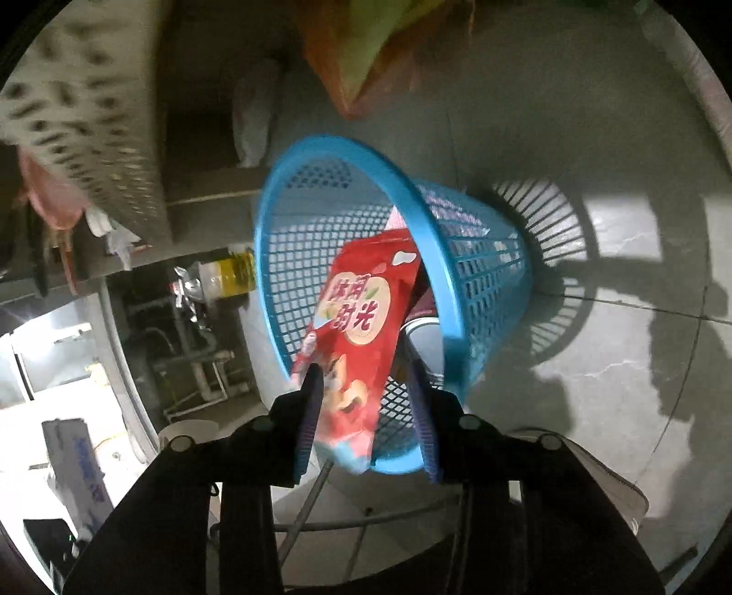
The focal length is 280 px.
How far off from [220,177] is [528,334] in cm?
41.2

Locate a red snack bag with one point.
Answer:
(362, 311)

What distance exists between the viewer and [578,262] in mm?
191

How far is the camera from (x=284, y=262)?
269mm

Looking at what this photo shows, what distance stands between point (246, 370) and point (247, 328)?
1.586 ft

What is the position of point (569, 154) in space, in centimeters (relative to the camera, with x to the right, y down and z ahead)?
(17.4, -12.5, 16.4)

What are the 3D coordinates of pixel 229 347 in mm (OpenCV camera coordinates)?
(-787, 263, 1518)

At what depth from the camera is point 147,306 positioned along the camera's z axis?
1.127m

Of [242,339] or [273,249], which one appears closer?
[273,249]

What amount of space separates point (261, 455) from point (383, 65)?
302 mm

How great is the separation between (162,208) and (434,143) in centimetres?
32.5

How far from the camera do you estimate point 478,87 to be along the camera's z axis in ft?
0.667

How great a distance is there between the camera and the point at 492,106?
0.663 ft

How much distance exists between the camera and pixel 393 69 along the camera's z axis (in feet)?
0.686

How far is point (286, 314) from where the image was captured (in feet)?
0.915

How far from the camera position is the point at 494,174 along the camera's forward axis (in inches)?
9.09

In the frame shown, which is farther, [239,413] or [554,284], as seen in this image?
[239,413]

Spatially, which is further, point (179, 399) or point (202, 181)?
point (179, 399)
